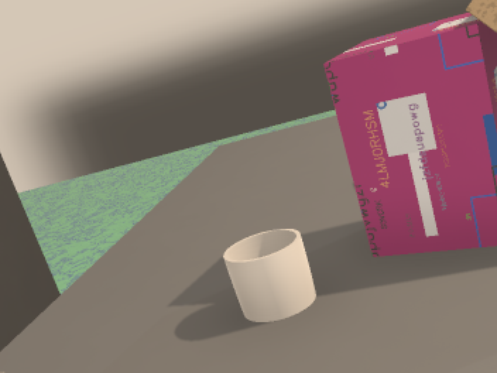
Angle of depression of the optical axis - 13 deg
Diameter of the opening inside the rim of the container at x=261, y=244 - 37 millimeters
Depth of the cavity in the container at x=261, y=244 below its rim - 28 millimeters
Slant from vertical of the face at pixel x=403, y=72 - 0 deg
